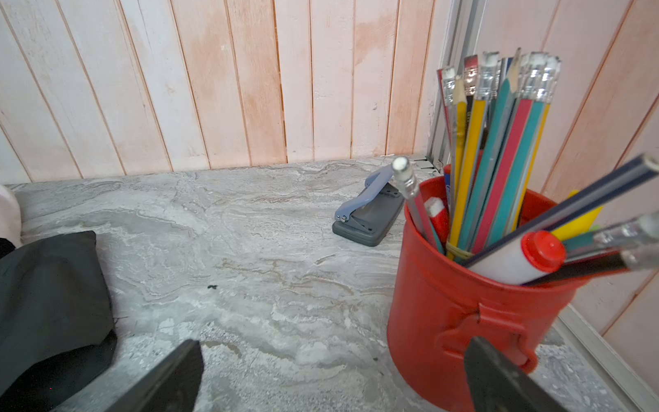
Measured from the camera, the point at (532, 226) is 13 cm away.
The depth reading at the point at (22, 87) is 41 cm.
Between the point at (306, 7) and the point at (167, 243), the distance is 38 cm.
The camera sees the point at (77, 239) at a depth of 28 cm.
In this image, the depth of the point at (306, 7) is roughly 42 cm.
